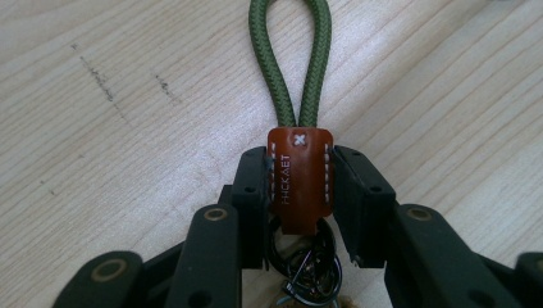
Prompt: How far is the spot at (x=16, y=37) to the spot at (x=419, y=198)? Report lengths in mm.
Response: 180

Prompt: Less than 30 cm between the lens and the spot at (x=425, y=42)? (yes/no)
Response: yes

